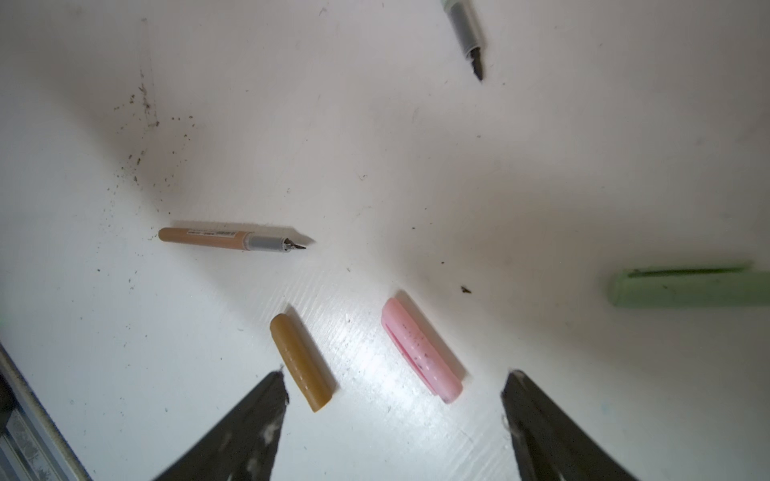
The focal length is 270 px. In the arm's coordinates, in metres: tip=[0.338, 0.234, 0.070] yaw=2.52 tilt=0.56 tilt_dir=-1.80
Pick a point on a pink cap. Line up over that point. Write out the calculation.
Pink cap: pixel (420, 352)
Going straight down, the gripper lands at: (415, 341)
Error right in the picture ≈ 0.003 m
Error up in the picture ≈ -0.005 m
Picture right, in the arm's axes = (cos(yaw), sin(yaw)) = (cos(2.52), sin(2.52)) = (-0.813, 0.582)
Picture up, in the arm's axes = (-sin(yaw), cos(yaw)) = (-0.582, -0.813)
Move = error right × picture right + error up × picture up = 0.003 × (-0.813, 0.582) + (-0.005) × (-0.582, -0.813) = (0.000, 0.006) m
Target = tip + move = (0.338, 0.234) + (0.000, 0.006) = (0.338, 0.240) m
Distance to move = √(0.000² + 0.006²) = 0.006 m
Already lined up (within 0.02 m)? 0.006 < 0.02, so yes
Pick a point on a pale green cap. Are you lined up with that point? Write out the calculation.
Pale green cap: pixel (687, 287)
Going straight down, the gripper lands at: (415, 341)
Error right in the picture ≈ 0.121 m
Error up in the picture ≈ 0.032 m
Picture right, in the arm's axes = (cos(yaw), sin(yaw)) = (cos(2.52), sin(2.52)) = (-0.813, 0.582)
Picture up, in the arm's axes = (-sin(yaw), cos(yaw)) = (-0.582, -0.813)
Move = error right × picture right + error up × picture up = 0.121 × (-0.813, 0.582) + 0.032 × (-0.582, -0.813) = (-0.117, 0.044) m
Target = tip + move = (0.338, 0.234) + (-0.117, 0.044) = (0.221, 0.278) m
Distance to move = √((-0.117)² + 0.044²) = 0.125 m
Lined up (within 0.02 m)? 0.125 ≥ 0.02, so no
